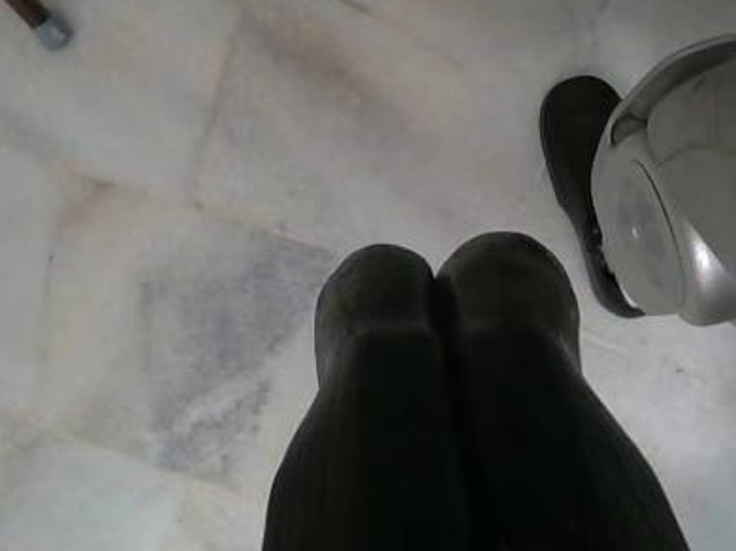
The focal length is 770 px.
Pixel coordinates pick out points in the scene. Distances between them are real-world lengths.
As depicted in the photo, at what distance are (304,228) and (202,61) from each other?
0.522 ft

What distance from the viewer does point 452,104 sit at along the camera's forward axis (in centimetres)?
59.6

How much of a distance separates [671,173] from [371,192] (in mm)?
399

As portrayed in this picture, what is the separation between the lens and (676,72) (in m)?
0.297

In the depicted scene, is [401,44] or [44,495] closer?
[401,44]

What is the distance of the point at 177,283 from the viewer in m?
0.666

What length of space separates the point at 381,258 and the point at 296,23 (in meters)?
0.549

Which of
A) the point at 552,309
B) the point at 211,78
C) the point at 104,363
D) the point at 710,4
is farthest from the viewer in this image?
the point at 104,363

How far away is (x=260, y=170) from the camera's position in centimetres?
63.2

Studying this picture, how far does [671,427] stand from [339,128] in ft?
1.194

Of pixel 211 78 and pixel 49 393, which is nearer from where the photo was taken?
pixel 211 78

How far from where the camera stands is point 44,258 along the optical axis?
26.87 inches

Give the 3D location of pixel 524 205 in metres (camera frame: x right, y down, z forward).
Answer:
(0.123, -0.055, 0.603)

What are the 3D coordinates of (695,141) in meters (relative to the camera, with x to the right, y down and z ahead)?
(0.094, -0.038, 0.217)

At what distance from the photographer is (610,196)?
34.2 centimetres

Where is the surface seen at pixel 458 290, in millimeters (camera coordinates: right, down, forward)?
(10, 2, 86)

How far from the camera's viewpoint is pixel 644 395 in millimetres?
626

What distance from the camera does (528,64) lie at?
58.0 cm

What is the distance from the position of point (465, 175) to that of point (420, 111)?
0.203ft

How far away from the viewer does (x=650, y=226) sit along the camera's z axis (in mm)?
291

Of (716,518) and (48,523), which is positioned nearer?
(716,518)

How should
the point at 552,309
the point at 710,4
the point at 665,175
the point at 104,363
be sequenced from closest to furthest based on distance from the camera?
1. the point at 552,309
2. the point at 665,175
3. the point at 710,4
4. the point at 104,363

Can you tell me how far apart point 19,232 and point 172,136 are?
0.170 metres
